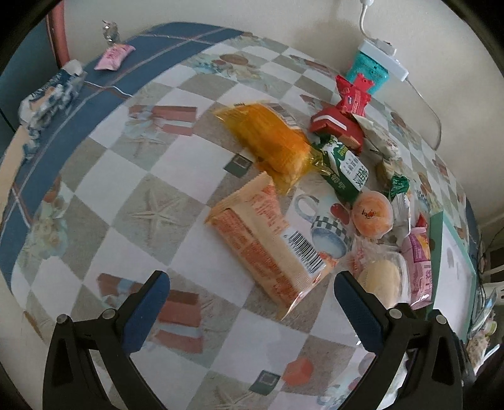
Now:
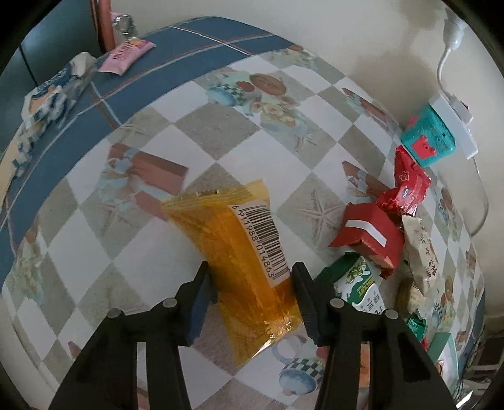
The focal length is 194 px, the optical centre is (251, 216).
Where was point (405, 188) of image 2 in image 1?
[348, 97]
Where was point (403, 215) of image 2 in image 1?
[354, 115]
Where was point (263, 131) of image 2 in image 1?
[240, 84]
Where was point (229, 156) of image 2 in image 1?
[223, 98]
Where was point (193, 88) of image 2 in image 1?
[182, 67]
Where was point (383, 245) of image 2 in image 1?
[345, 129]
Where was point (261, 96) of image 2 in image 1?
[232, 66]
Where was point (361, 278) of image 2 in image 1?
[337, 145]
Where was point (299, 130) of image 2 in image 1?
[265, 81]
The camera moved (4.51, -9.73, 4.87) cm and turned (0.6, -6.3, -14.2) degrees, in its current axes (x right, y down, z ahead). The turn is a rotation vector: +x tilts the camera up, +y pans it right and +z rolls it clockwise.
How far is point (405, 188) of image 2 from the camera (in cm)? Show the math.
Same point in image 1: (348, 97)
Lens distortion: too large to triangulate
Depth by eye ≈ 14.5 cm
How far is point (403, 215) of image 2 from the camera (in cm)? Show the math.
Same point in image 1: (354, 115)
Lens distortion: too large to triangulate
Depth by eye ≈ 15.0 cm
